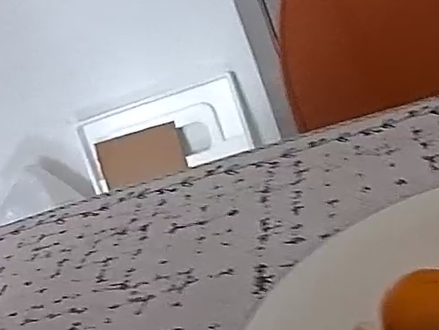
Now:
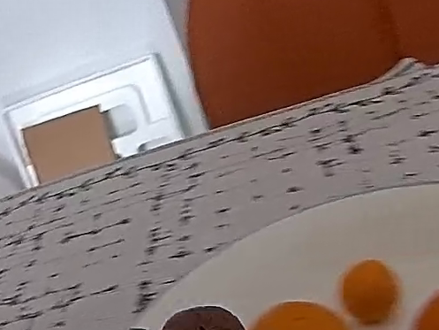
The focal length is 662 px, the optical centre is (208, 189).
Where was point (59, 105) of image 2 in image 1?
[133, 121]
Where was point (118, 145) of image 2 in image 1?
[192, 161]
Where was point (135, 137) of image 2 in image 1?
[210, 153]
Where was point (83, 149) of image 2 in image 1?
[157, 164]
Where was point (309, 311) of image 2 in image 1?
out of view
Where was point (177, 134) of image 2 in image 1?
[251, 152]
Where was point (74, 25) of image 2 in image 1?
[150, 41]
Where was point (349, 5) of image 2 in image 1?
[434, 19]
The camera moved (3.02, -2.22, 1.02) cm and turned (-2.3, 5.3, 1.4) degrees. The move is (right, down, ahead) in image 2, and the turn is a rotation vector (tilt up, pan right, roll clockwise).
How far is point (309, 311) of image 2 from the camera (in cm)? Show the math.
Same point in image 1: out of view, so can't triangulate
Depth by eye ~ 23.2 cm
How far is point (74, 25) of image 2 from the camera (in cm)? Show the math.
Same point in image 1: (150, 41)
Lens distortion: too large to triangulate
Depth by eye ~ 166.5 cm
